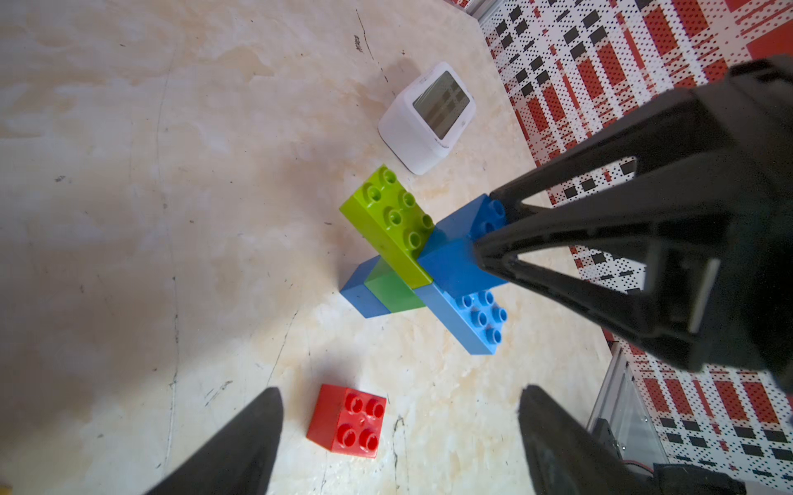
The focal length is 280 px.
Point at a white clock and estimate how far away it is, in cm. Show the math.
Position in the image: (430, 112)
Edge pixels: (404, 89), (453, 145)
Size in pixels = sqrt((453 - 404)**2 + (145 - 89)**2) = 74 px
True size ~ 7.3 cm
Distance = focal length * true size / size in pixels = 280 * 7.3 / 74 = 27.6 cm
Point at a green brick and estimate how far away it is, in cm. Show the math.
Position in the image: (384, 212)
Edge pixels: (376, 250), (422, 210)
Size in pixels = sqrt((422 - 376)**2 + (250 - 210)**2) = 61 px
True size ~ 3.4 cm
Distance = focal length * true size / size in pixels = 280 * 3.4 / 61 = 15.6 cm
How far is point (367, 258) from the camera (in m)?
0.252
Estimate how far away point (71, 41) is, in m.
0.165
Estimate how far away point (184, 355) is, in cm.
15.7
